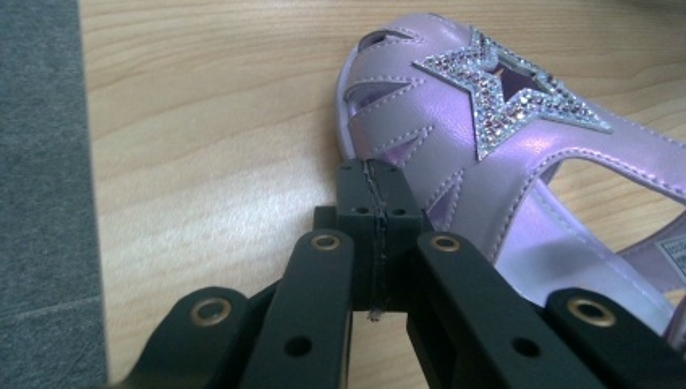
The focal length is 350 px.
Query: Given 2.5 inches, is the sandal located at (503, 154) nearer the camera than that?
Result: No
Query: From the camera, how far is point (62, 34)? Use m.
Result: About 0.759 metres
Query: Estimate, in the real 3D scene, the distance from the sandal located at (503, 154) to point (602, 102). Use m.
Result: About 0.137 metres
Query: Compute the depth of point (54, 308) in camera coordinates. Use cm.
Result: About 60.2 centimetres
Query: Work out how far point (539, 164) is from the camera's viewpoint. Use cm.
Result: About 8.6 centimetres
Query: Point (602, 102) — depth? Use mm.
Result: About 180 millimetres
